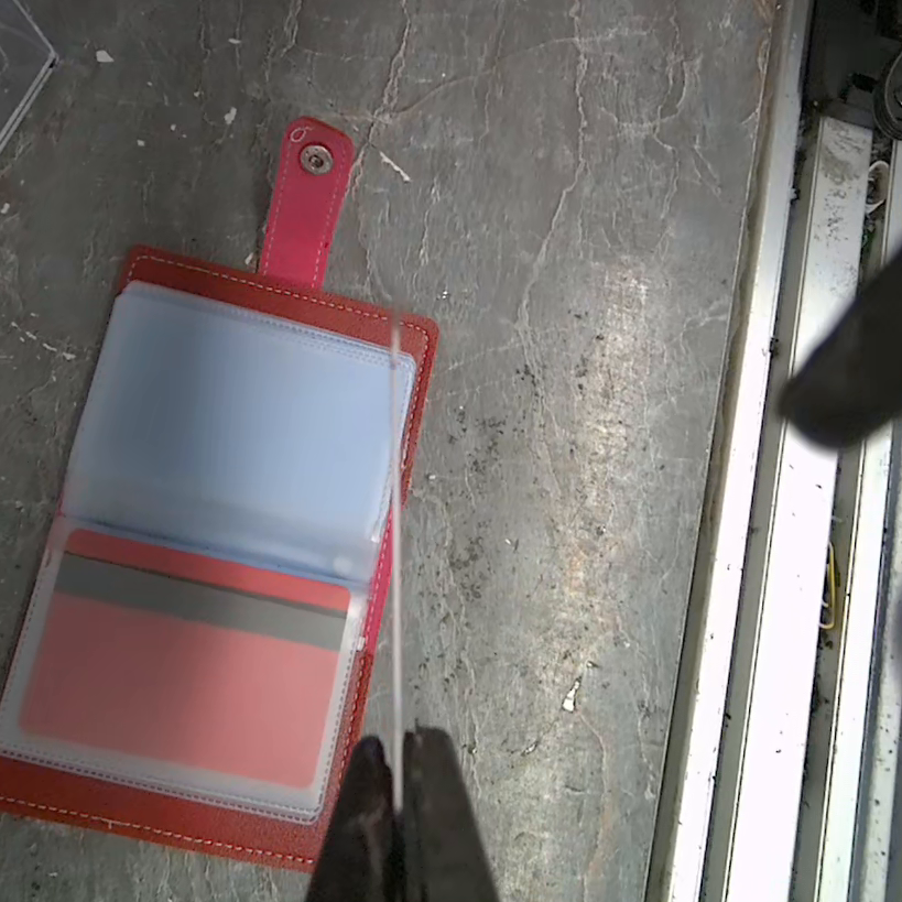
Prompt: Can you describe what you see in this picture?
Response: An open red card holder with clear plastic sleeves and a snap strap lies on a cracked grey surface beside metal rails, with dark gripper fingers reaching in from the bottom edge.

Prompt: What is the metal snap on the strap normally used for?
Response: It is normally used to fasten the strap so the item stays closed.

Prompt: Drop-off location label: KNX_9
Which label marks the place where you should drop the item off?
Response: The drop-off location label is KNX_9.

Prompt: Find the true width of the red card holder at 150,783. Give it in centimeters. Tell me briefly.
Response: Approximately 10.1 cm.

